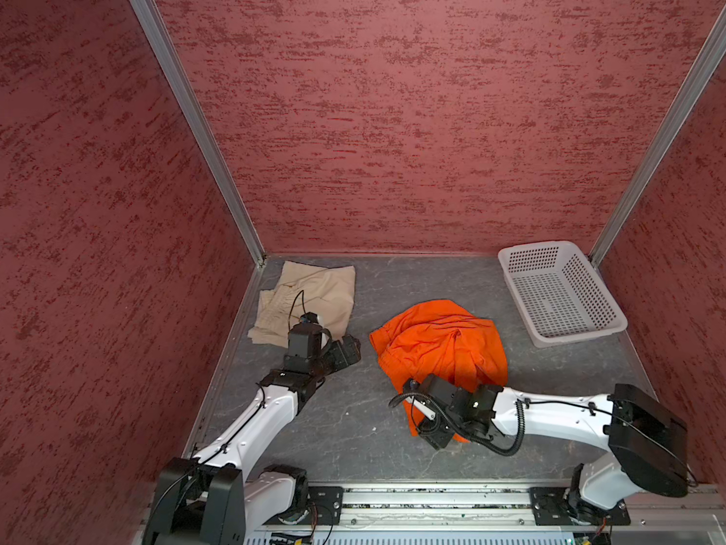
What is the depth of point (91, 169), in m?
0.621
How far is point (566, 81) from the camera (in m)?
0.835
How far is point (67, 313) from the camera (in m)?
0.571
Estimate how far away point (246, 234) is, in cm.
118.6
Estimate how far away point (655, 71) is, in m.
0.824
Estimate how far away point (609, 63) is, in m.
0.809
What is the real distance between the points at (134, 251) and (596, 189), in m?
1.202
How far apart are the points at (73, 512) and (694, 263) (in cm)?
133.9
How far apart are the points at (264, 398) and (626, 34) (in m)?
1.033
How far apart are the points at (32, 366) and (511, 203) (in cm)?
111.8
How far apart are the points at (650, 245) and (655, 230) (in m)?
0.044
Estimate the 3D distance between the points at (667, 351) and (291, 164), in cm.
114.8
